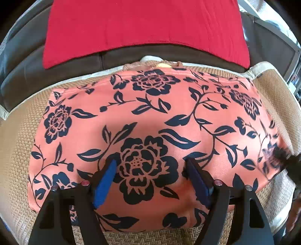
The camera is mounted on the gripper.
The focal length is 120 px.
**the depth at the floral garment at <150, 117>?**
15 cm

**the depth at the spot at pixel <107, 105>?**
17 cm

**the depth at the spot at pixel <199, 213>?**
9 cm

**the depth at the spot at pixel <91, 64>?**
29 cm

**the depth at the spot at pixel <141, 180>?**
12 cm

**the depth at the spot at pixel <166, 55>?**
32 cm

